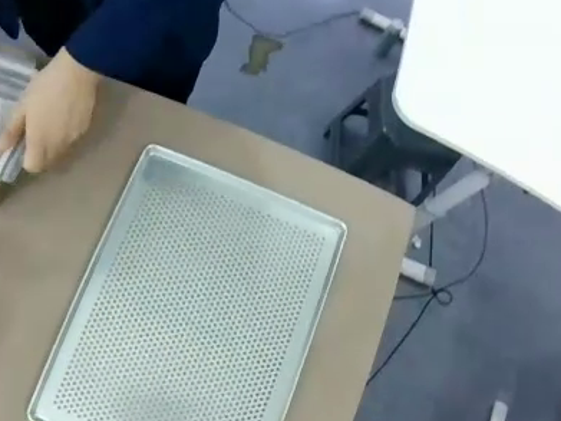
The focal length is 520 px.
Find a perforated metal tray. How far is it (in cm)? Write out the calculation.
Position in the image: (201, 321)
Edges: (83, 280), (301, 367)
Size in pixels = sqrt((301 - 83)^2 + (367 - 280)^2) = 235 px
True size ≈ 30.9 cm
Distance from the camera = focal length * true size / size in pixels = 520 * 30.9 / 235 = 68.4 cm
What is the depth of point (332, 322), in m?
0.69
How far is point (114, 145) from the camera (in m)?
0.71
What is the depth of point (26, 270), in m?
0.66
